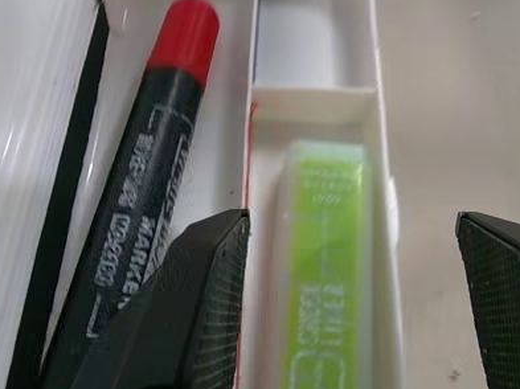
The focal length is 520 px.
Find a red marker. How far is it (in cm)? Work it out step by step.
Position in the image: (143, 212)
Endpoints: (98, 207), (167, 231)
Size in pixels = √((167 − 98)² + (231 − 207)²) = 73 px
Real size ≈ 1.7 cm
Depth = focal length × real size / size in pixels = 520 × 1.7 / 73 = 12.1 cm
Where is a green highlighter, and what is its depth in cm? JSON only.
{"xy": [324, 319], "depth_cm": 11.6}
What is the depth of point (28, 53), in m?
0.14
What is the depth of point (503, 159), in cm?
16.8
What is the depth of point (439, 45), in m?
0.18
